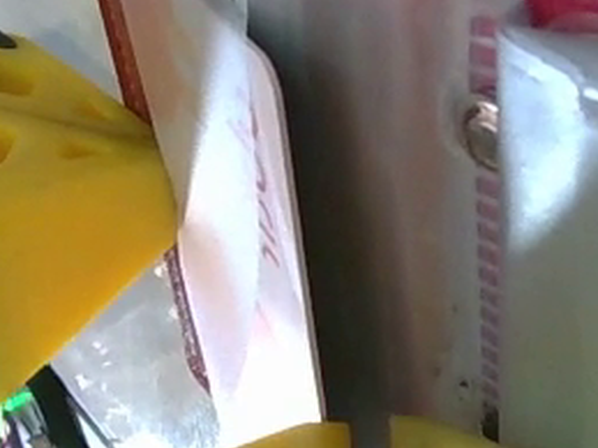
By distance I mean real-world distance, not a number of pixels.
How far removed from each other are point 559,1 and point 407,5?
1.5cm

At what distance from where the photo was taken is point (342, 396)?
0.11 metres

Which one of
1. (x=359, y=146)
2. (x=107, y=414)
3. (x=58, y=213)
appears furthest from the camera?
(x=107, y=414)

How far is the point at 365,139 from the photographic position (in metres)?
0.08

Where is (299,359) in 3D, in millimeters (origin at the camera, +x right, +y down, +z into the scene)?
(0, 15, 105)

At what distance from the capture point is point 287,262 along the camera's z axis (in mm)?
96

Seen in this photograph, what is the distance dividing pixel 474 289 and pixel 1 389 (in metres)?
0.07

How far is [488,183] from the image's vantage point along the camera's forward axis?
72 mm

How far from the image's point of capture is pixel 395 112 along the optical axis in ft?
0.26

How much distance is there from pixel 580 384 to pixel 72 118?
0.09 metres

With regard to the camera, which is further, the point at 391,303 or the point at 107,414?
the point at 107,414

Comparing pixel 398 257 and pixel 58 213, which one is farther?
pixel 58 213

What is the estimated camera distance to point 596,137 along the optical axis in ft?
0.20

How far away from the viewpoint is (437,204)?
0.08 metres

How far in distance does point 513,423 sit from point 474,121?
0.03 metres

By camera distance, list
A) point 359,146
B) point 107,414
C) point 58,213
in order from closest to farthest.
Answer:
point 359,146 → point 58,213 → point 107,414

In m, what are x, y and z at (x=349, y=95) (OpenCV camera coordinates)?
(0.005, -0.012, 0.083)

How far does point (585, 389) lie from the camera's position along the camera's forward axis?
0.238 ft

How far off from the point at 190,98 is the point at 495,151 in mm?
47

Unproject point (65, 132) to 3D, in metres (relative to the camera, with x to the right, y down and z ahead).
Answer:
(-0.033, -0.013, 0.131)

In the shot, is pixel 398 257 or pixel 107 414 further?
pixel 107 414

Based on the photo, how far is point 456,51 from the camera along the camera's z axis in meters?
0.07

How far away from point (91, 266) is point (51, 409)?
0.24m
